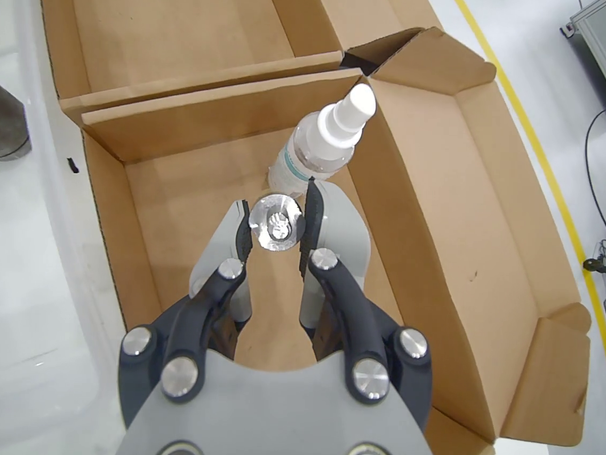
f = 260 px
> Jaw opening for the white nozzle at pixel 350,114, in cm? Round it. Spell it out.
two centimetres
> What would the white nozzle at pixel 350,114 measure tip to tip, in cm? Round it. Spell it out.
three centimetres
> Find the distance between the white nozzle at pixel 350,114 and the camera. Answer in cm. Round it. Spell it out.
twelve centimetres
